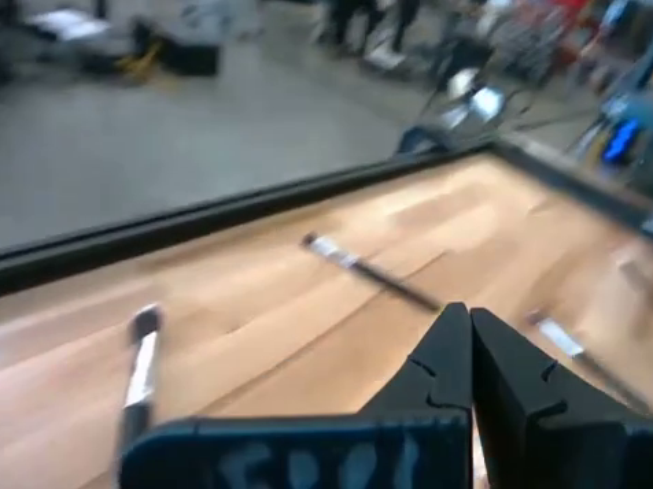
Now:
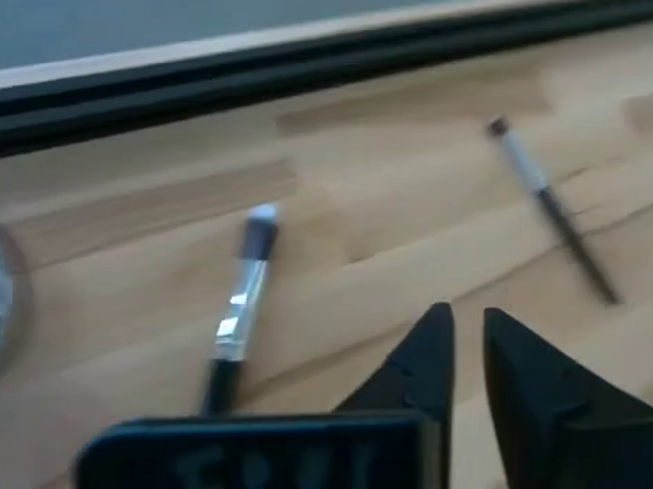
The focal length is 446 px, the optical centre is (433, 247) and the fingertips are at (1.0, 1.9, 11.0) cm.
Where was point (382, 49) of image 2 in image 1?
[212, 210]
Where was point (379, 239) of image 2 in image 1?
[244, 315]
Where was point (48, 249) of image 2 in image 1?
out of view
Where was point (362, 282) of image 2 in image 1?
[238, 343]
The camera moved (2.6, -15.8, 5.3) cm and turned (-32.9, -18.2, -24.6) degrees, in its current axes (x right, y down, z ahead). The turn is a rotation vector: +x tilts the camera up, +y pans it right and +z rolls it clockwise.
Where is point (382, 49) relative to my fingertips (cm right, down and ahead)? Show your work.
In image 1: (212, 210)
Lens distortion: small
With the camera's turn undone = (212, 210) rotated by (32.9, 18.2, 24.6) degrees = (433, -155)
Shift in y = -155 − 49 = -204 px
Pixels from centre = -155 − 247 = -402 px
Depth = (focal length × move down − pixels from centre × move ahead) ÷ shift = (446 × (-15.8) − (-402) × 5.3) ÷ (-204) = (-7046.8 − (-2130.6)) ÷ (-204) = -4916.2 ÷ (-204) = 24.1 cm
Right of the camera = (x − centre x) × depth ÷ focal length = (382 − 433) × 24.1 ÷ 446 = -2.8 cm
Down from the camera = (y − centre y) × depth ÷ focal length = (49 − 247) × 24.1 ÷ 446 = -10.7 cm
Offset = (right, down, depth) − fingertips = (-2.8, -10.7, 24.1) − (1.0, 1.9, 11.0) = (-3.8, -12.6, 13.1) cm
Is that point where the fingertips would close? no
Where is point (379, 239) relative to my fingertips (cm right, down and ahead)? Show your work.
In image 1: (244, 315)
Lens distortion: small
With the camera's turn undone = (244, 315) rotated by (32.9, 18.2, 24.6) degrees = (429, -4)
Shift in y = -4 − 239 = -243 px
Pixels from centre = -4 − 247 = -251 px
Depth = (focal length × move down − pixels from centre × move ahead) ÷ shift = (446 × (-15.8) − (-251) × 5.3) ÷ (-243) = (-7046.8 − (-1330.3)) ÷ (-243) = -5716.5 ÷ (-243) = 23.5 cm
Right of the camera = (x − centre x) × depth ÷ focal length = (379 − 433) × 23.5 ÷ 446 = -2.8 cm
Down from the camera = (y − centre y) × depth ÷ focal length = (239 − 247) × 23.5 ÷ 446 = -0.4 cm
Offset = (right, down, depth) − fingertips = (-2.8, -0.4, 23.5) − (1.0, 1.9, 11.0) = (-3.8, -2.3, 12.5) cm
Is that point where the fingertips would close? no
